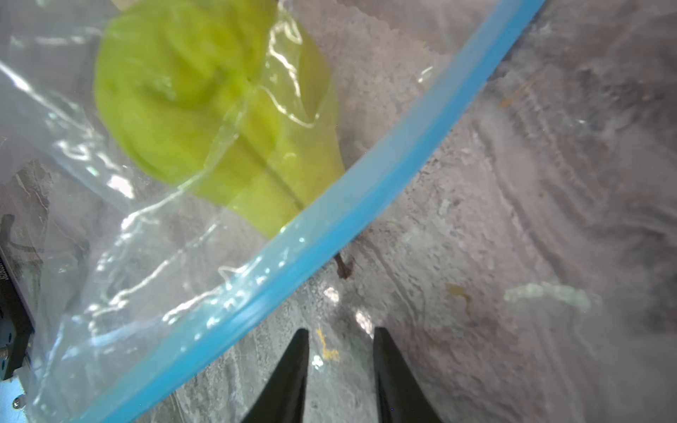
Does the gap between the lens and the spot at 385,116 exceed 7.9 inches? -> No.
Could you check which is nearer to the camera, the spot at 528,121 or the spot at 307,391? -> spot at 528,121
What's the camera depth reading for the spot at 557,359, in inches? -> 3.0
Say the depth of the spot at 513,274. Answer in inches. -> 3.2
